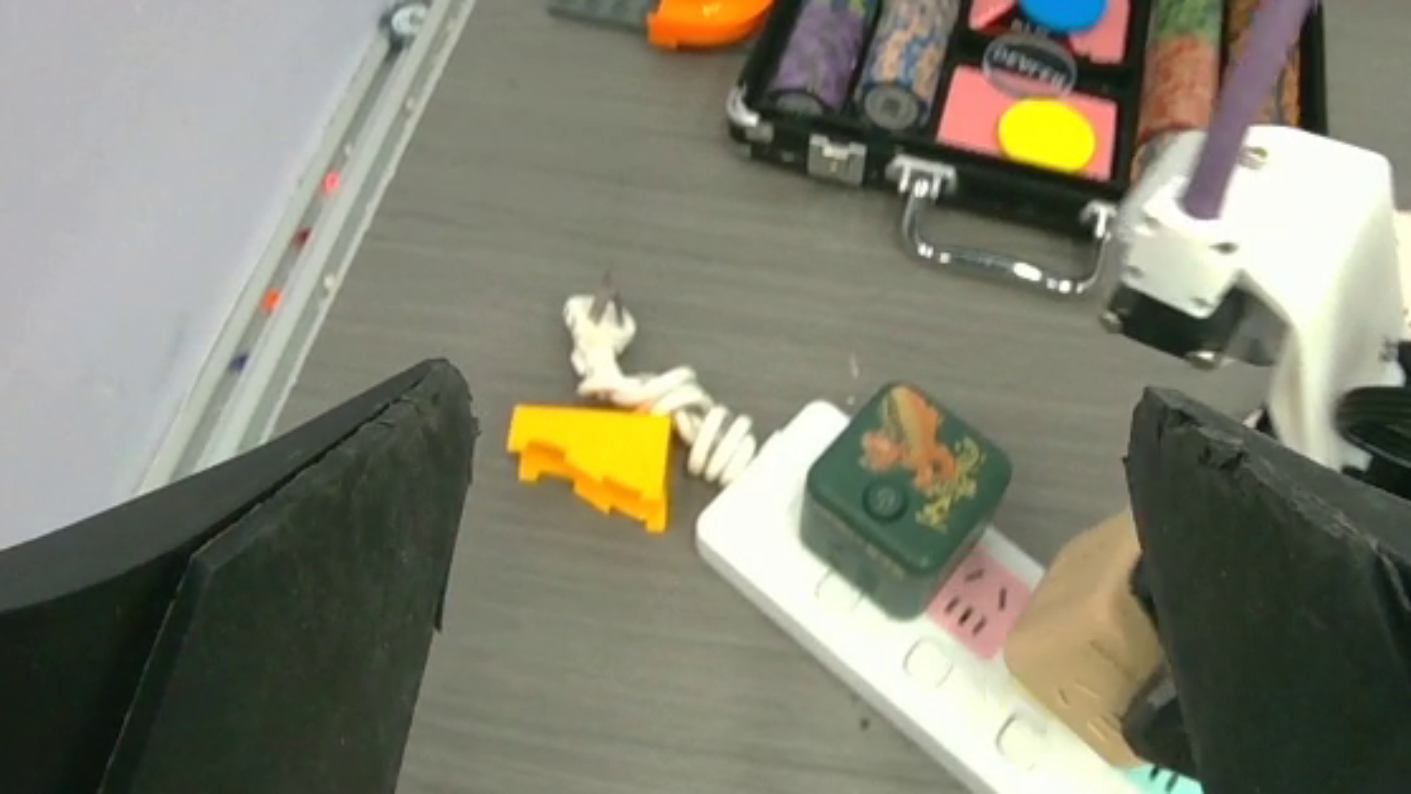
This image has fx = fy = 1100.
Is the tan cube plug at (1081,648) more or less of a hazard to an arm working on the left side of the view than to one on the right? less
Sorting by position in the frame with the highest in the image listed first, which of the dark green cube plug at (901,494) or the white power strip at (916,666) comes first? the dark green cube plug
Would the tan cube plug at (1081,648) get closer to the centre if the camera's view shifted right? yes
